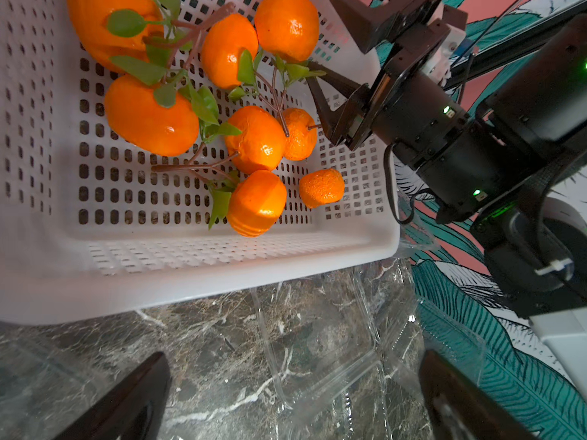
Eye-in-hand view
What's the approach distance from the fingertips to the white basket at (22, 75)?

Approx. 8.9 centimetres.

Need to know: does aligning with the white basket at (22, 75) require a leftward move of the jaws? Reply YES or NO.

YES

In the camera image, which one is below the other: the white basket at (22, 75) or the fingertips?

The fingertips.

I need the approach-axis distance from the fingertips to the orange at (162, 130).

Approximately 12.3 centimetres.

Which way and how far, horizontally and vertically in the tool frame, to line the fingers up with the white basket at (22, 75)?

14.1 centimetres left and 9.0 centimetres up.

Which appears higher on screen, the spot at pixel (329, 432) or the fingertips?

The fingertips.

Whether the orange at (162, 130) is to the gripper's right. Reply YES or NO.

NO

